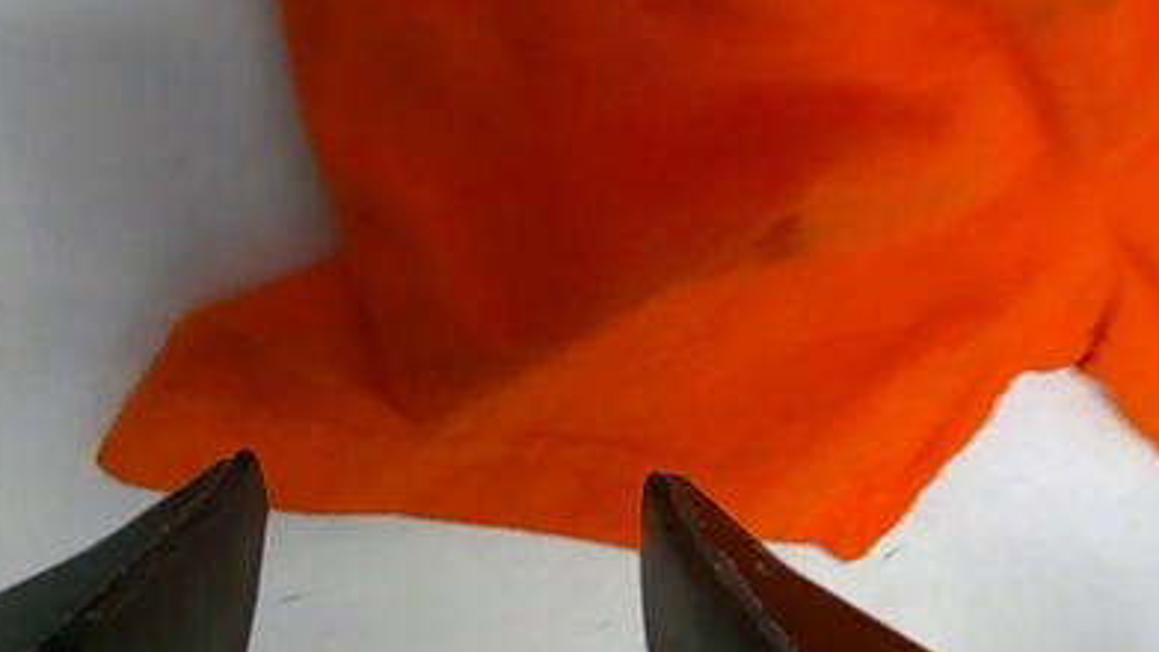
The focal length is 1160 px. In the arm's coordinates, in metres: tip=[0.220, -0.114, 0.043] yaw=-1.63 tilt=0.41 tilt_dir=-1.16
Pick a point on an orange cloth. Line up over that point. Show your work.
Orange cloth: pixel (819, 37)
Where the gripper would land: (397, 379)
Error right in the picture: about 0.065 m
Error up in the picture: about 0.039 m
Picture right, in the arm's axes = (cos(yaw), sin(yaw)) = (cos(-1.63), sin(-1.63)) = (-0.059, -0.998)
Picture up, in the arm's axes = (-sin(yaw), cos(yaw)) = (0.998, -0.059)
Move = error right * picture right + error up * picture up = 0.065 * (-0.059, -0.998) + 0.039 * (0.998, -0.059) = (0.035, -0.067) m
New position = tip + move = (0.220, -0.114) + (0.035, -0.067) = (0.255, -0.181) m
Distance to move = sqrt(0.035^2 + (-0.067)^2) = 0.076 m
Lined up to begin with (within 0.02 m)? 0.076 >= 0.02, so no
